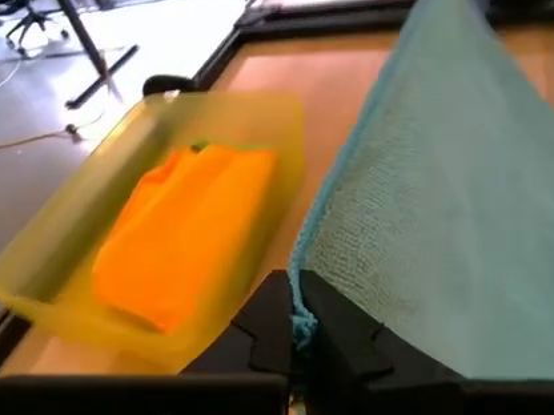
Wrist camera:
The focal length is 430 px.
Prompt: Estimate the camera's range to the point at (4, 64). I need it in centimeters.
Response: 360.1

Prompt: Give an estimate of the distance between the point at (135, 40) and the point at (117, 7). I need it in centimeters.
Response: 88.8

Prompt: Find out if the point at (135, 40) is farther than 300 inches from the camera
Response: Nope.

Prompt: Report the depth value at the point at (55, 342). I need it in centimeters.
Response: 33.7

